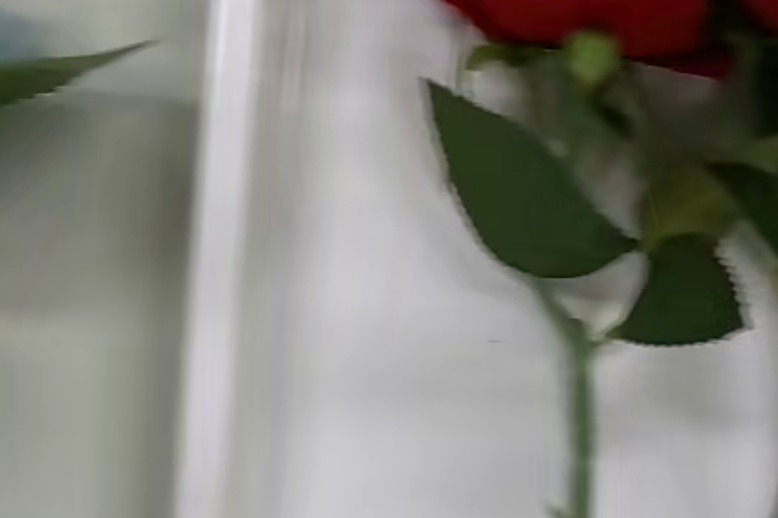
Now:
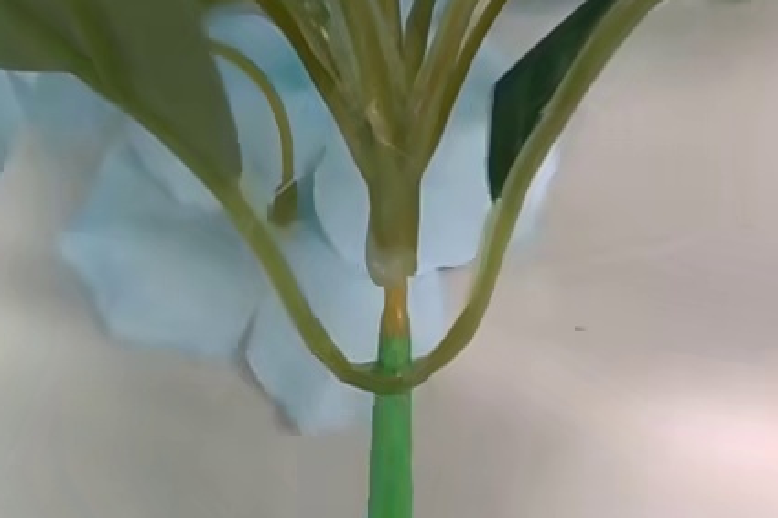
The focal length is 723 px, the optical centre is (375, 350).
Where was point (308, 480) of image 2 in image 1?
out of view
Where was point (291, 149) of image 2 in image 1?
out of view
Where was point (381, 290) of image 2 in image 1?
out of view
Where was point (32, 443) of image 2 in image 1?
out of view
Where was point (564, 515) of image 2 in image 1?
out of view
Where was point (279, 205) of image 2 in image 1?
out of view
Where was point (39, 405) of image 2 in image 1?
out of view
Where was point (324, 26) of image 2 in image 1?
out of view
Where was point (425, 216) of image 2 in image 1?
out of view
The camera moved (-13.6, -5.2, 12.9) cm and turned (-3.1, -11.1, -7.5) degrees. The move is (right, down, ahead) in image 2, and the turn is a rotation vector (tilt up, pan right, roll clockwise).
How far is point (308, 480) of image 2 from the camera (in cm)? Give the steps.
Match in image 1: out of view, so can't triangulate
Depth ≈ 12.7 cm
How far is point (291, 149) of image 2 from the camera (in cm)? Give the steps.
Match in image 1: out of view, so can't triangulate
Depth ≈ 11.4 cm
